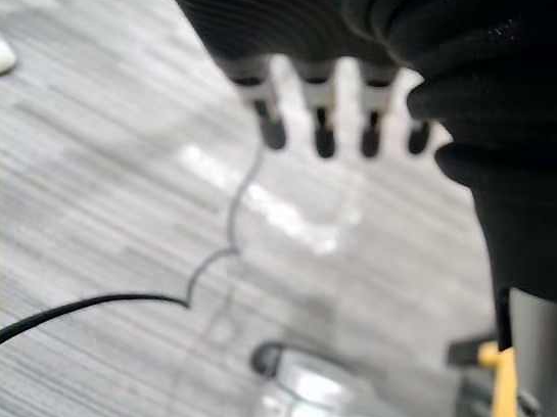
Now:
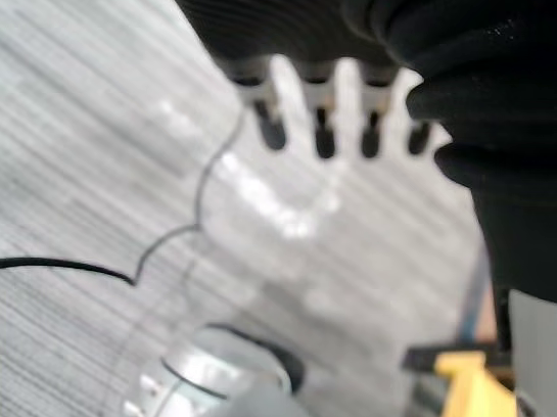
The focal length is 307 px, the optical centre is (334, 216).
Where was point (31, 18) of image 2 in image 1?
[62, 90]
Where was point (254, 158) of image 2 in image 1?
[277, 184]
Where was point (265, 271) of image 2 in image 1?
[303, 288]
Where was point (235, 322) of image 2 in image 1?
[285, 339]
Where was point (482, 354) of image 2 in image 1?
hidden
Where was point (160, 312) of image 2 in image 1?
[216, 339]
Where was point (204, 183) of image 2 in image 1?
[235, 213]
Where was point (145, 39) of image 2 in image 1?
[165, 92]
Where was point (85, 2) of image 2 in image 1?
[107, 68]
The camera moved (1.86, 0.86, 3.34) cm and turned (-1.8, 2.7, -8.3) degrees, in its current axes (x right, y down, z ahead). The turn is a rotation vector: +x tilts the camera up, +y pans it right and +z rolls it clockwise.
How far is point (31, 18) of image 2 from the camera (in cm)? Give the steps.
Same point in image 1: (62, 90)
Lens distortion: too large to triangulate
Depth by eye ≈ 52.8 cm
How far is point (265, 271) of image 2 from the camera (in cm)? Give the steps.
Same point in image 1: (303, 288)
Lens distortion: small
Corrected for the turn = (303, 288) rotated by (1.8, -2.7, 8.3) degrees = (279, 272)
Shift in x = 279 - 265 = 14 px
Pixels from centre = 279 - 334 = -55 px
Depth = (focal length · move right - pixels from centre · move ahead) / shift = (307 · 1.86 - (-55) · 3.34) / 14 = (571.02 - (-183.7)) / 14 = 754.72 / 14 = 53.9 cm
